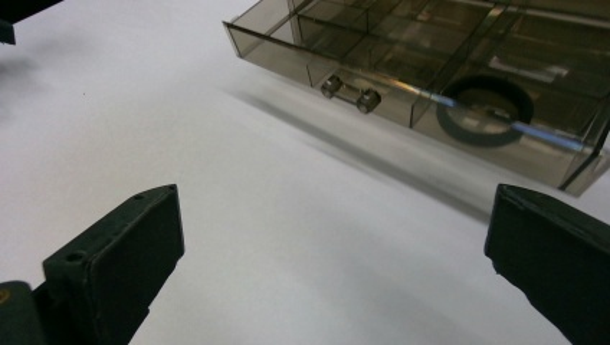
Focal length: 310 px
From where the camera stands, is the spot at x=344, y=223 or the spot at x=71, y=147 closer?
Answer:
The spot at x=344, y=223.
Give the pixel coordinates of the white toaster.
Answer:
I can't answer that: there isn't a white toaster in the photo.
